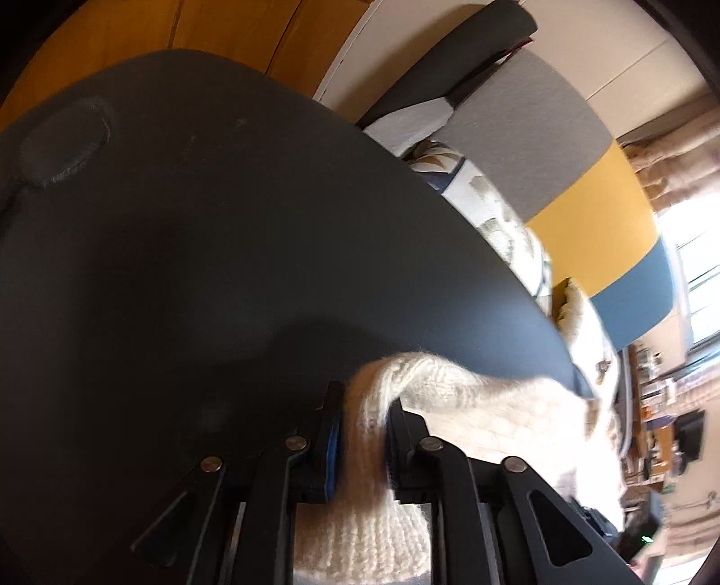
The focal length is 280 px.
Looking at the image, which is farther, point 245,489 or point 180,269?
point 180,269

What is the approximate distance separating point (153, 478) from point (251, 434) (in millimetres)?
67

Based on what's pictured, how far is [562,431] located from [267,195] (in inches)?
15.32

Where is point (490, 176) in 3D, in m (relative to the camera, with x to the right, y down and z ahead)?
(0.397, -0.416, 0.692)

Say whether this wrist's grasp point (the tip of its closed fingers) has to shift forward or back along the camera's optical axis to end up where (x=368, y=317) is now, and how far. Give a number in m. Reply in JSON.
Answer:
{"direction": "forward", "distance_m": 0.069}

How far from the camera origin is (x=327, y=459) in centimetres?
7.5

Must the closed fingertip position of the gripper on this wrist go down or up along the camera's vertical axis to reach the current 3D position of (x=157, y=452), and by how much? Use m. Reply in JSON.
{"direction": "down", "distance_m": 0.040}

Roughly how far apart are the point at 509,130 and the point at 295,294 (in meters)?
0.812

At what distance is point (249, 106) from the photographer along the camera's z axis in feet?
0.759

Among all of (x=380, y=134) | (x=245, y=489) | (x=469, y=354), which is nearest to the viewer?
(x=245, y=489)

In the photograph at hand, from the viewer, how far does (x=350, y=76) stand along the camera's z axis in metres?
0.864

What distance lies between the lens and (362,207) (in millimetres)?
240

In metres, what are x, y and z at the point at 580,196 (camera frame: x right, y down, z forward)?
(0.677, -0.360, 0.584)

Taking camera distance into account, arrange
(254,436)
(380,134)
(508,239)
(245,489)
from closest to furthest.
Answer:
(245,489), (254,436), (380,134), (508,239)

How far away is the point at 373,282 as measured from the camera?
8.41 inches

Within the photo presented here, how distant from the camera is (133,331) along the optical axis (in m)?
0.122

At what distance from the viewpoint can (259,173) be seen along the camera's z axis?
0.664 feet

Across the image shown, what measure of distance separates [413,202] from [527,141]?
2.127ft

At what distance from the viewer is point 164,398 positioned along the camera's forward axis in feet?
0.396

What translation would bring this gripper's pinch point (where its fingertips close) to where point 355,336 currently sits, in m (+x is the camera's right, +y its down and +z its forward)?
(-0.002, -0.020, 0.058)

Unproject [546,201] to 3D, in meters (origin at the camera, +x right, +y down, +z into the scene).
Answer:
(0.571, -0.345, 0.653)

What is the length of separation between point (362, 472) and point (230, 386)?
9.4cm

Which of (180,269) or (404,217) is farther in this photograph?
(404,217)

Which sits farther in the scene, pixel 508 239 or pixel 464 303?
pixel 508 239

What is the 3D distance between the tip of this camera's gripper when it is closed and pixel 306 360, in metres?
0.050

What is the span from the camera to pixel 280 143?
0.746 ft

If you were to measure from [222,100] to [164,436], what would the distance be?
33.4 centimetres
